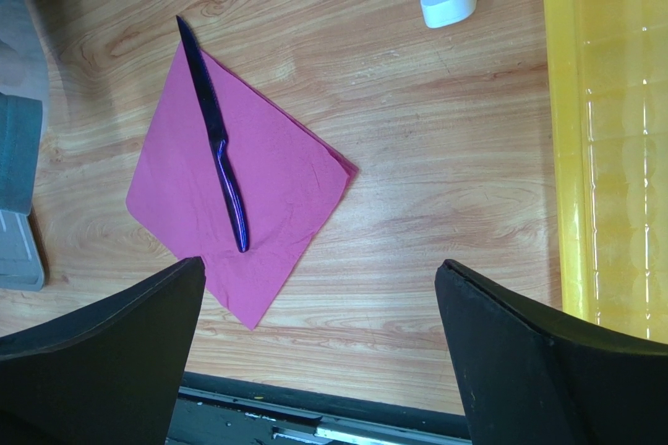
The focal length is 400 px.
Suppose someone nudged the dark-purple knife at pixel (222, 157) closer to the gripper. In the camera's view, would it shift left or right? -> Right
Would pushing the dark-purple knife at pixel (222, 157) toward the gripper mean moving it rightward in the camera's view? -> Yes
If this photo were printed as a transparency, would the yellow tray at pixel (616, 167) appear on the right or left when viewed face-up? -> Right
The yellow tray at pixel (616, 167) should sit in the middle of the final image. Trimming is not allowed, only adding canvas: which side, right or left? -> Right
